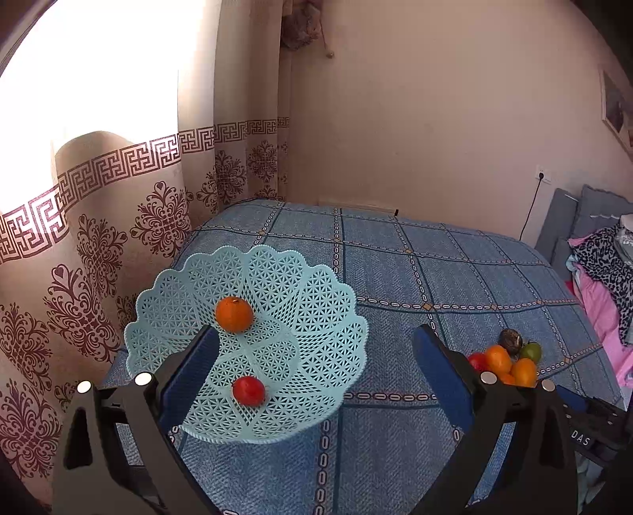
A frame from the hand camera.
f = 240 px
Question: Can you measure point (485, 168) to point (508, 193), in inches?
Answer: Roughly 9.4 in.

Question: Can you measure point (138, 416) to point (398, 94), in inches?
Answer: Roughly 49.3 in.

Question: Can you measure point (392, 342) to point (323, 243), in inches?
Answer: Roughly 7.9 in.

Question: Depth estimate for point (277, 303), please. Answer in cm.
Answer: Roughly 27.6 cm.

